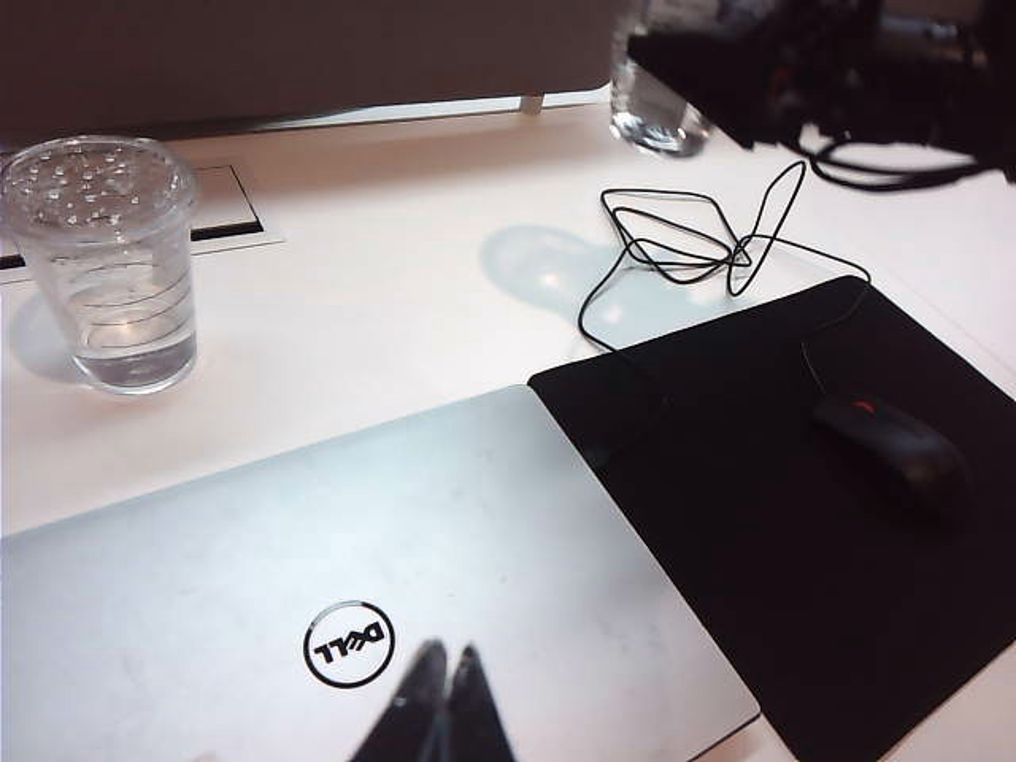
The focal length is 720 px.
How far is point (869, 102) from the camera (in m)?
0.35
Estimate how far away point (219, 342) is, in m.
0.47
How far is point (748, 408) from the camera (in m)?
0.51
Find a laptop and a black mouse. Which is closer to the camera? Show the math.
Laptop: at (238, 615), depth: about 33.3 cm
Black mouse: at (923, 469), depth: about 46.5 cm
Comparison: 33.3 < 46.5
Closer to the camera: laptop
